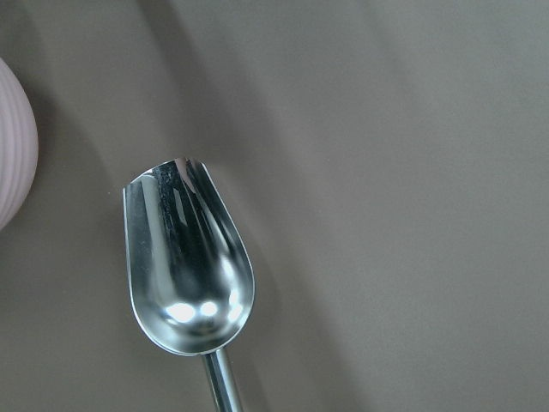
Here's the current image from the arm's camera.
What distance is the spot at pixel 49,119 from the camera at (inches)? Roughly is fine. 13 in
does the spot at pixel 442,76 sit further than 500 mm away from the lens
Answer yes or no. no
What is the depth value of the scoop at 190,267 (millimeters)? 301 mm
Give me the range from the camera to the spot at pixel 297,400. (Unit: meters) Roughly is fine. 0.33 m
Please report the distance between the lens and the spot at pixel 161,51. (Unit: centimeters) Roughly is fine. 31 cm
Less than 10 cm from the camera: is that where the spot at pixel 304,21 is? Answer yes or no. no
